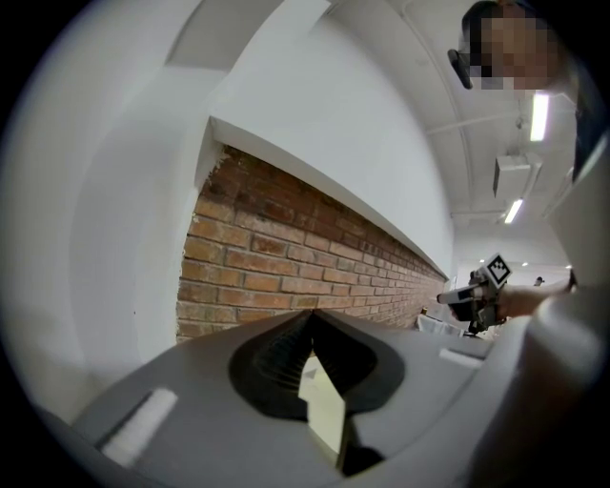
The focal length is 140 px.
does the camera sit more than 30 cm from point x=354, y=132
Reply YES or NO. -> YES
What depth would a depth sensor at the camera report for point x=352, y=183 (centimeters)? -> 41.7
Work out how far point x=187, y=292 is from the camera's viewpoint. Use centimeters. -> 30.7
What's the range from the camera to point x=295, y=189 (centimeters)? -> 48.3
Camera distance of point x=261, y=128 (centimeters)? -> 25.7
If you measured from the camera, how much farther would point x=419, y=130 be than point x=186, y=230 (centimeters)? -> 72.1
